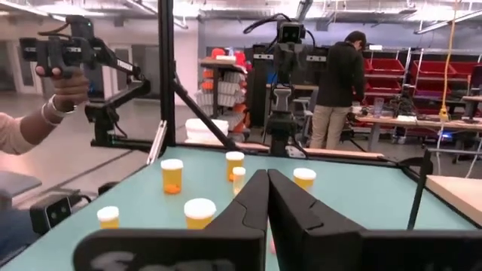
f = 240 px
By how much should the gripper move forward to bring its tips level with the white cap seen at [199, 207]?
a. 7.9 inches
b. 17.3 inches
a
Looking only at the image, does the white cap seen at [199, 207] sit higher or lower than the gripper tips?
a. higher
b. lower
b
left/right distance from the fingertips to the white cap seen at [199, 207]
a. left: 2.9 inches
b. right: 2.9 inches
a
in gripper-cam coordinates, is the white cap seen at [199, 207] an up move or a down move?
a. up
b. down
b
